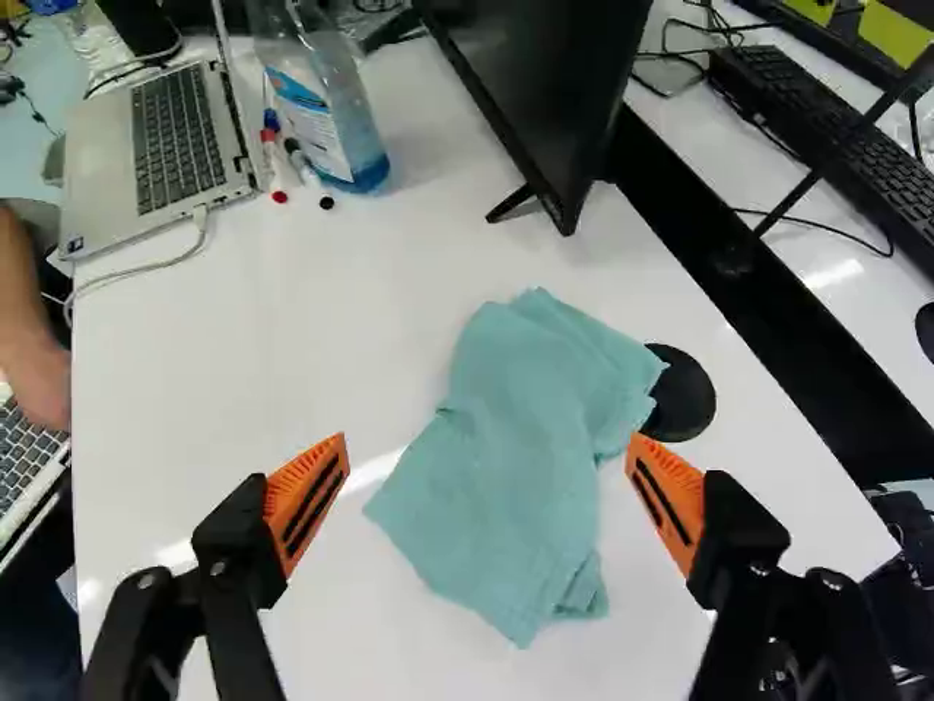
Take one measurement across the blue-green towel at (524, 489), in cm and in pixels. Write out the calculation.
True size ≈ 25.0 cm
Edges: (460, 606), (612, 331)
Apparent size = √((612 - 460)² + (606 - 331)²) = 314 px
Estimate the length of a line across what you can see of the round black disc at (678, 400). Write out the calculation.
True size ≈ 8.3 cm
Edges: (676, 441), (682, 351)
Apparent size = √((682 - 676)² + (441 - 351)²) = 90 px
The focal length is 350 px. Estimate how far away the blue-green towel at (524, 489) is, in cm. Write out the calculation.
Distance from the camera = focal length · true size / apparent size = 350 · 25.0 / 314 = 27.9 cm
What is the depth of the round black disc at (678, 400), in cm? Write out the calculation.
Distance from the camera = focal length · true size / apparent size = 350 · 8.3 / 90 = 32.3 cm
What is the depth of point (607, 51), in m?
0.198
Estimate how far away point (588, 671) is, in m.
0.236
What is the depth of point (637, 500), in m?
0.276
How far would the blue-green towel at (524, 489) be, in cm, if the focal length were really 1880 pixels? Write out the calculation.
Distance from the camera = focal length · true size / apparent size = 1880 · 25.0 / 314 = 149.7 cm
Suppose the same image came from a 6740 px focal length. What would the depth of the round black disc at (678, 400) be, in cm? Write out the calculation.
Distance from the camera = focal length · true size / apparent size = 6740 · 8.3 / 90 = 621.6 cm
